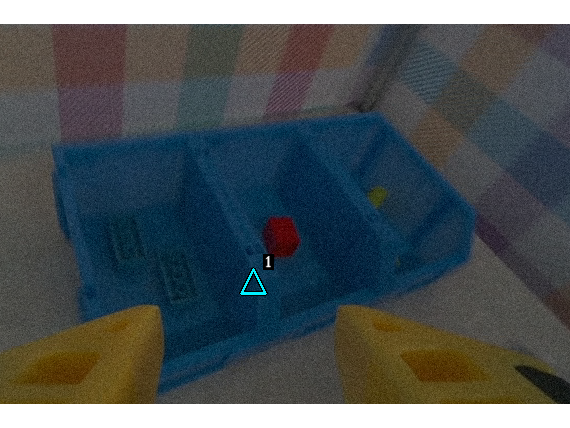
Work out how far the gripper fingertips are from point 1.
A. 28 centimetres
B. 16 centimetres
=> A. 28 centimetres
